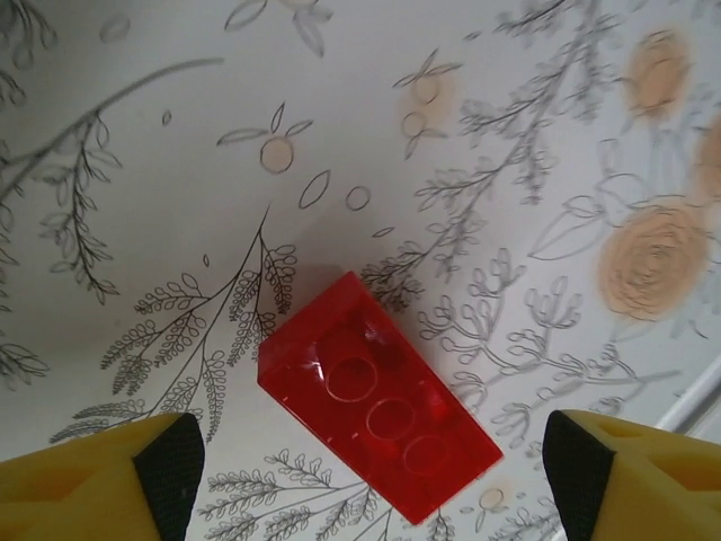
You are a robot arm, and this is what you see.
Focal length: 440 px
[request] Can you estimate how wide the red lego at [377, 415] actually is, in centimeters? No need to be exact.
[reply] Just about 3 cm.
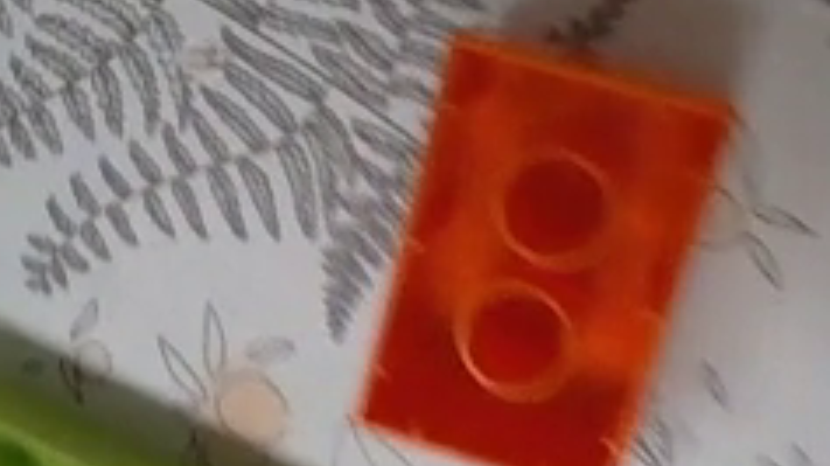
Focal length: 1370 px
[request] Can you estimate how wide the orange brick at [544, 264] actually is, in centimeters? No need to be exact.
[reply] Just about 3 cm.
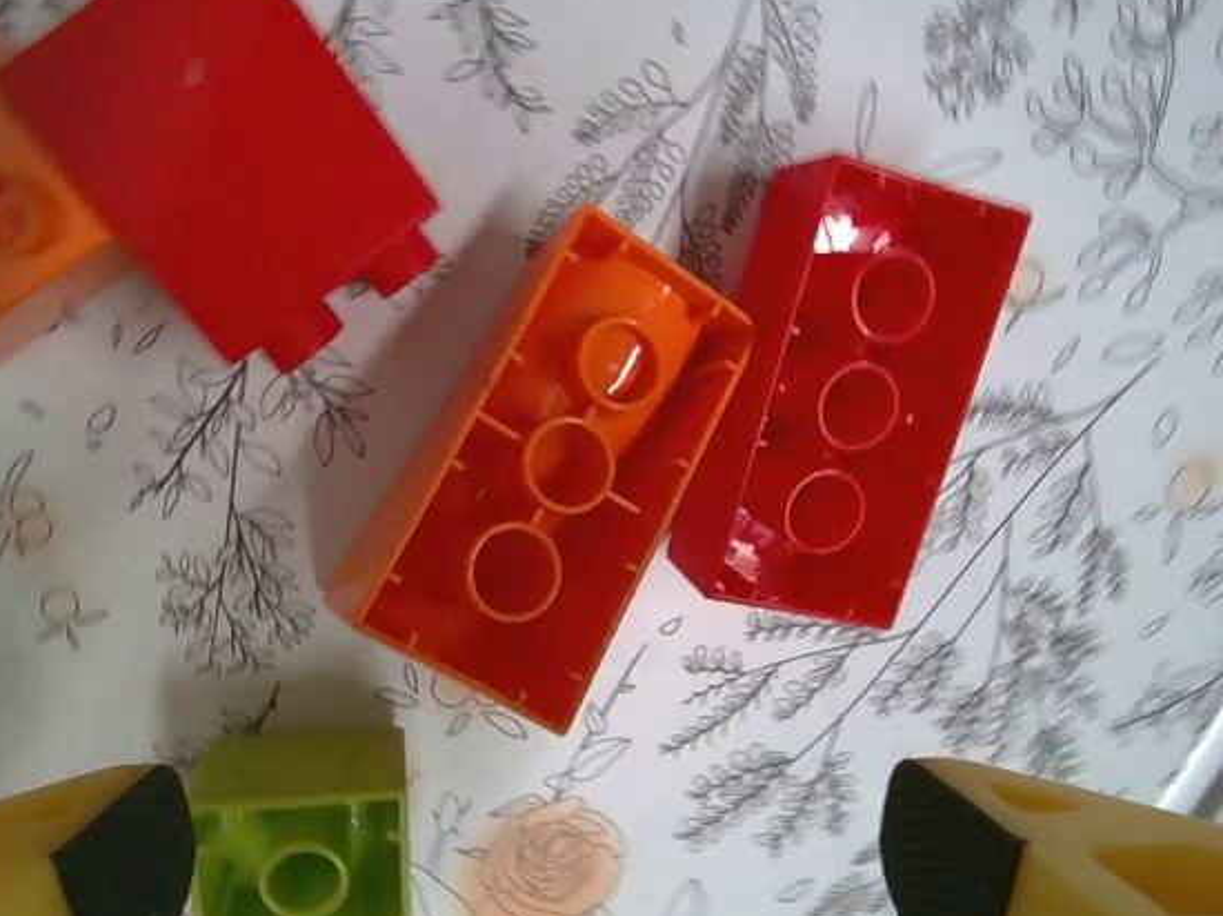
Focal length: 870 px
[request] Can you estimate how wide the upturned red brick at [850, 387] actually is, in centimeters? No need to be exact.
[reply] Just about 3 cm.
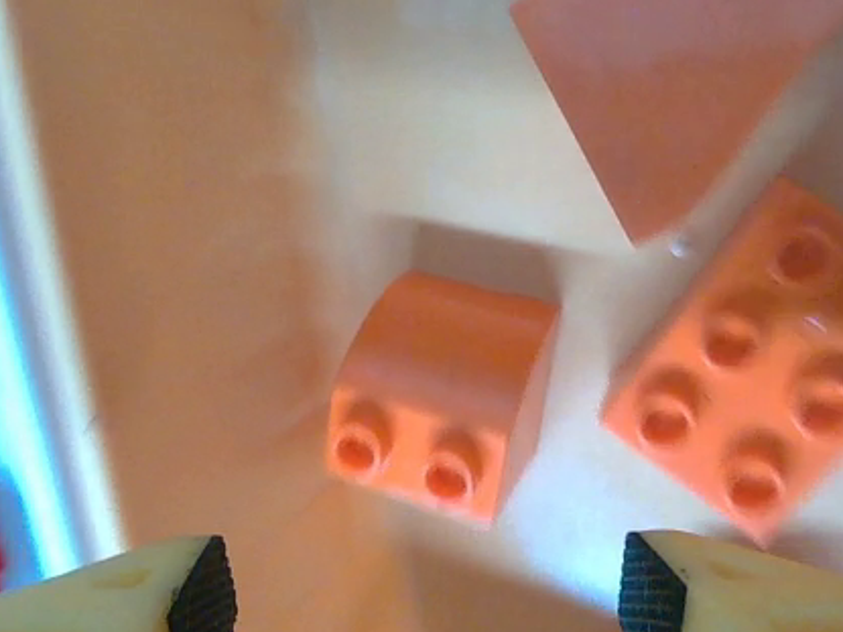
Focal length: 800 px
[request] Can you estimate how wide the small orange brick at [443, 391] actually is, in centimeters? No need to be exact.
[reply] Just about 3 cm.
